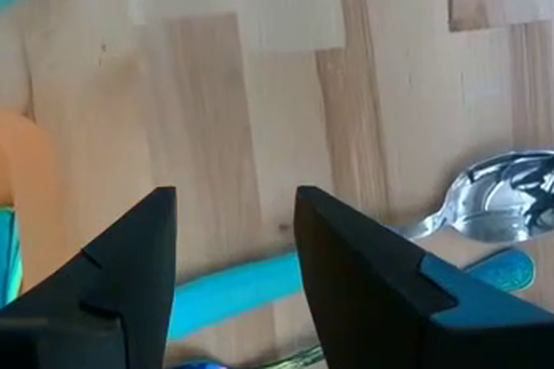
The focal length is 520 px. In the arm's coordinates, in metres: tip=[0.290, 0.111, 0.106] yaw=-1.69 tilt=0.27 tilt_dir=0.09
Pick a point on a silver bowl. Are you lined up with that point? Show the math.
Silver bowl: at (521, 197)
Going straight down, the gripper lands at: (241, 146)
Offset right in the picture ~ 0.114 m
Offset up in the picture ~ -0.019 m
Picture right, in the arm's axes = (cos(yaw), sin(yaw)) = (cos(-1.69), sin(-1.69)) = (-0.119, -0.993)
Picture up, in the arm's axes = (-sin(yaw), cos(yaw)) = (0.993, -0.119)
Move = offset right * picture right + offset up * picture up = 0.114 * (-0.119, -0.993) + (-0.019) * (0.993, -0.119) = (-0.032, -0.111) m
New position = tip + move = (0.290, 0.111) + (-0.032, -0.111) = (0.258, 0.000) m
Length of the move = sqrt((-0.032)**2 + (-0.111)**2) = 0.116 m
Lined up (within 0.02 m)? 0.116 >= 0.02, so no
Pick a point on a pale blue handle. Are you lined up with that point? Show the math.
Pale blue handle: at (225, 297)
Going straight down, the gripper lands at: (241, 146)
Offset right in the picture ~ -0.006 m
Offset up in the picture ~ -0.063 m
Picture right, in the arm's axes = (cos(yaw), sin(yaw)) = (cos(-1.69), sin(-1.69)) = (-0.119, -0.993)
Picture up, in the arm's axes = (-sin(yaw), cos(yaw)) = (0.993, -0.119)
Move = offset right * picture right + offset up * picture up = -0.006 * (-0.119, -0.993) + (-0.063) * (0.993, -0.119) = (-0.062, 0.013) m
New position = tip + move = (0.290, 0.111) + (-0.062, 0.013) = (0.228, 0.124) m
Length of the move = sqrt((-0.062)**2 + 0.013**2) = 0.063 m
Lined up (within 0.02 m)? 0.063 >= 0.02, so no
